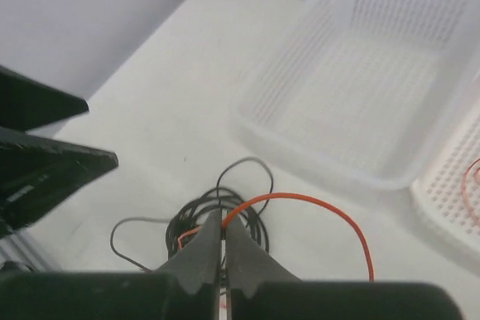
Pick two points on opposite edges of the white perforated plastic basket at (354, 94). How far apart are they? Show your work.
Actual size ~ 27.0 cm
Edge pixels: (290, 27), (454, 115)
Size in pixels = sqrt((454 - 290)**2 + (115 - 27)**2) = 186 px
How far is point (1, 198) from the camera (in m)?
0.186
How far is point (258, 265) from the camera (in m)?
0.086
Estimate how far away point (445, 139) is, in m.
0.471
